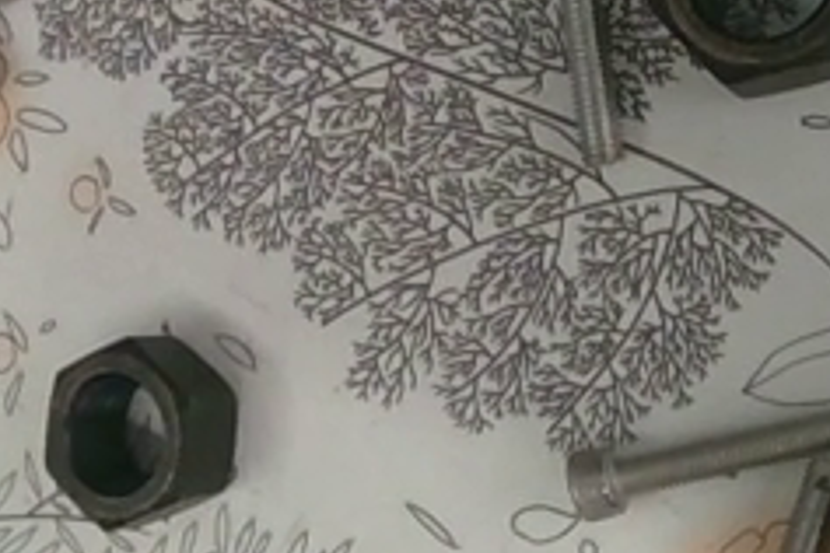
Looking through the camera, the black nut at pixel (138, 449) is about 20 cm away.
The black nut at pixel (138, 449) measures 3 cm across.
